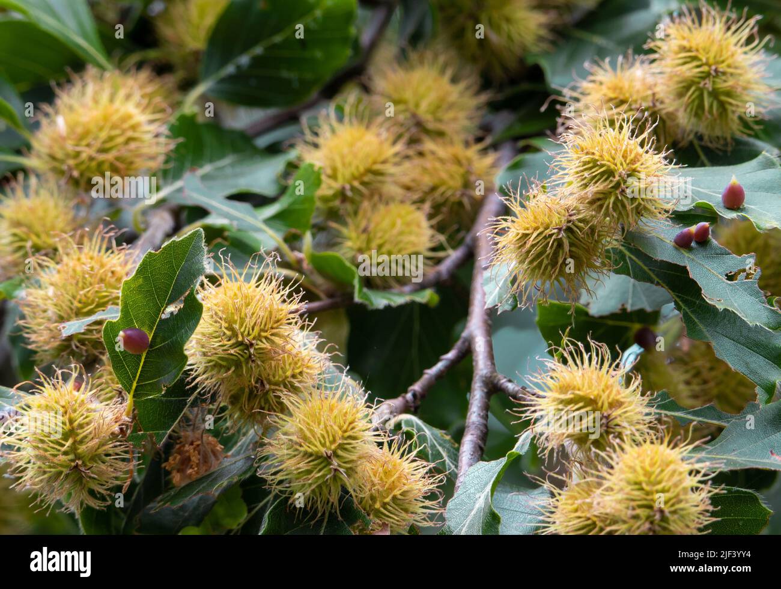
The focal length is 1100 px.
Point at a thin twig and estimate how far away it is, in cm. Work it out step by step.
Location: (422, 383)
Opposite edges: (375, 426), (469, 341)
Size in the image = √((469 − 375)² + (426 − 341)²) = 127 px
Actual size ≈ 2.9 cm
Depth = focal length × actual size / size in the image = 1100 × 2.9 / 127 = 25.1 cm
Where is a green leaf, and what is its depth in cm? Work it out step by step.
Location: (158, 315)
Opposite edges: (133, 398), (187, 234)
Size in the image = √((187 − 133)² + (398 − 234)²) = 173 px
Actual size ≈ 3.6 cm
Depth = focal length × actual size / size in the image = 1100 × 3.6 / 173 = 22.9 cm
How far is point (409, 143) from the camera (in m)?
0.319
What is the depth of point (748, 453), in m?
0.224
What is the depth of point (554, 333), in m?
0.259
